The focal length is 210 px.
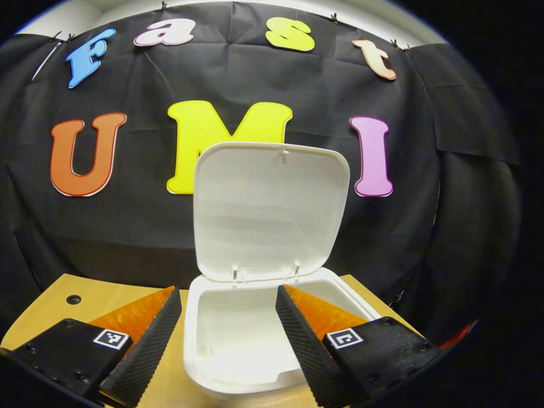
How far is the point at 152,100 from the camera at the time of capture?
0.428 metres

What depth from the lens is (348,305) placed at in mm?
211

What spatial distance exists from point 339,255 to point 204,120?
633 millimetres

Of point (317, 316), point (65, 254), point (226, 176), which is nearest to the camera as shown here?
point (317, 316)

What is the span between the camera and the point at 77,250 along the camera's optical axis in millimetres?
412

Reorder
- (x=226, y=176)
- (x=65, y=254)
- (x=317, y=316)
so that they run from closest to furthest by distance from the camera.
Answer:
1. (x=317, y=316)
2. (x=226, y=176)
3. (x=65, y=254)

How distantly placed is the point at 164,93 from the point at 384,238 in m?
0.916

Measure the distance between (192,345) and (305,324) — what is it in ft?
0.400

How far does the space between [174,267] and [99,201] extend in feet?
1.083

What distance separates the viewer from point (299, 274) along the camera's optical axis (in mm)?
265

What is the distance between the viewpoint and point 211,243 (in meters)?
0.230

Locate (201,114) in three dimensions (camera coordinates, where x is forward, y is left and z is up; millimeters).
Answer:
(481, 184, 285)

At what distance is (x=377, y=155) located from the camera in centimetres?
59.7

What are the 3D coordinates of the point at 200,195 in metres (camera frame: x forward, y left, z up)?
(0.207, 0.077, 0.011)

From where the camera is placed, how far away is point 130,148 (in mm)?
440

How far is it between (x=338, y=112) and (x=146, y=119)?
58.0 centimetres

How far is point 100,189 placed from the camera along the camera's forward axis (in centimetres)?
42.2

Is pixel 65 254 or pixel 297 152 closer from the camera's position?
pixel 297 152

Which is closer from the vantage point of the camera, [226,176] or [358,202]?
[226,176]

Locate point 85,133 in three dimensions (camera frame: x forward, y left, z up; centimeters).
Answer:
(37.2, 54.4, 25.3)

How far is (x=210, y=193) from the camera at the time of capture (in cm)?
20.9

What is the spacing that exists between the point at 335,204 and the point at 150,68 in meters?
0.649

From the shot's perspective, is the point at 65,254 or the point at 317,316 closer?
the point at 317,316
